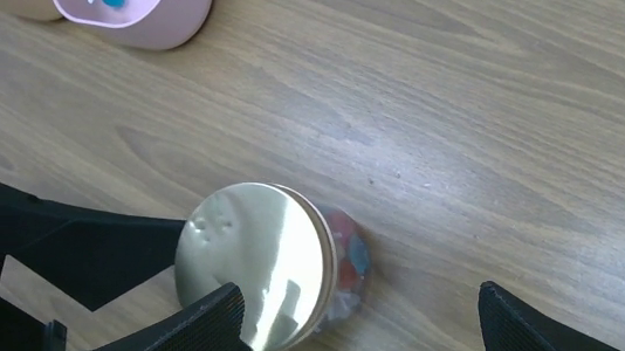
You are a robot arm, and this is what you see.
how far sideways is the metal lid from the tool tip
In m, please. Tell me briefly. Estimate: 0.048 metres left.
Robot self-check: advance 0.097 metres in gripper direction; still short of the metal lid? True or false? false
